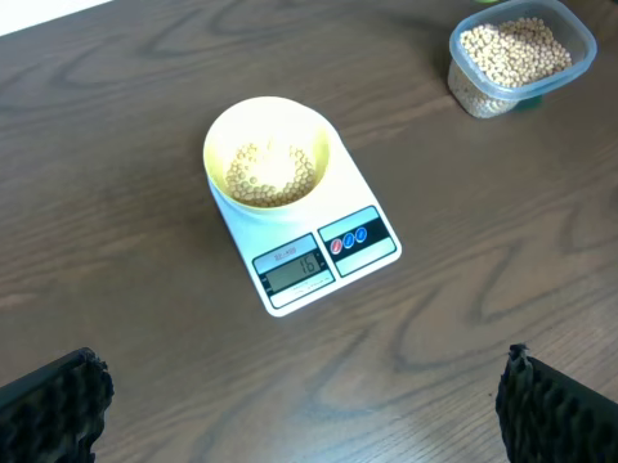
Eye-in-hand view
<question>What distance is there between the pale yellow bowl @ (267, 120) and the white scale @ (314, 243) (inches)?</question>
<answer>5.3</answer>
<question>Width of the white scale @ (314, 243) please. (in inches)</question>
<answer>5.9</answer>
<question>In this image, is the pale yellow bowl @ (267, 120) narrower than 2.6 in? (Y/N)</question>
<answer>N.</answer>
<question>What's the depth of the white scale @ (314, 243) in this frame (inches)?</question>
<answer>16.7</answer>
